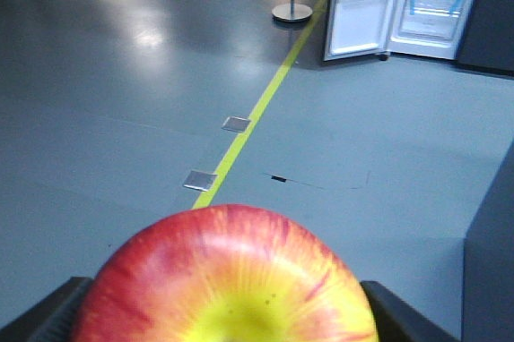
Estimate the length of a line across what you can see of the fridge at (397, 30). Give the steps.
Actual size ≈ 73.8 cm
Opposite edges: (326, 30), (462, 30)
Apparent size = 462 − 326 = 136 px
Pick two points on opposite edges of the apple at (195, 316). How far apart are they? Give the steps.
Actual size ≈ 6.9 cm
Opposite edges: (77, 316), (372, 316)
Apparent size = 372 − 77 = 295 px
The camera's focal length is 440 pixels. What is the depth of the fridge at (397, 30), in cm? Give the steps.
Distance = focal length × actual size / apparent size = 440 × 73.8 / 136 = 238.8 cm
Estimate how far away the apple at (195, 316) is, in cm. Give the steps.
Distance = focal length × actual size / apparent size = 440 × 6.9 / 295 = 10.3 cm
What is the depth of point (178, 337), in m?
0.097
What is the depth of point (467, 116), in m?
2.120
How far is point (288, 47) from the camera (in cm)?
271.4
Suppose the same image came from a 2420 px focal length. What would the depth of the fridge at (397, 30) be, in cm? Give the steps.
Distance = focal length × actual size / apparent size = 2420 × 73.8 / 136 = 1313.2 cm
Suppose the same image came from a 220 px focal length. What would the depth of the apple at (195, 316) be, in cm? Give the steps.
Distance = focal length × actual size / apparent size = 220 × 6.9 / 295 = 5.1 cm
